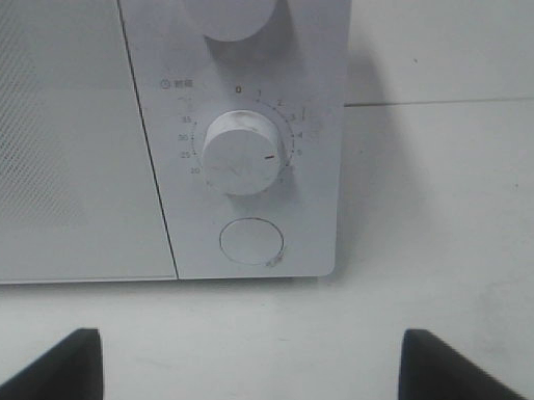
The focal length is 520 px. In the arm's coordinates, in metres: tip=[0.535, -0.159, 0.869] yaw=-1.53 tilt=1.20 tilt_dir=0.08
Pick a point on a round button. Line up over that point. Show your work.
Round button: pixel (252, 241)
Spot straight below the gripper: below the picture
Offset right in the picture ~ -0.005 m
Offset up in the picture ~ 0.141 m
Picture right, in the arm's axes = (cos(yaw), sin(yaw)) = (cos(-1.53), sin(-1.53)) = (0.041, -0.999)
Picture up, in the arm's axes = (-sin(yaw), cos(yaw)) = (0.999, 0.041)
Move = offset right * picture right + offset up * picture up = -0.005 * (0.041, -0.999) + 0.141 * (0.999, 0.041) = (0.141, 0.011) m
Goal = tip + move = (0.535, -0.159) + (0.141, 0.011) = (0.676, -0.148) m
Length of the move = sqrt(0.141**2 + 0.011**2) = 0.141 m
Lined up before moving (within 0.02 m)? 0.141 >= 0.02, so no
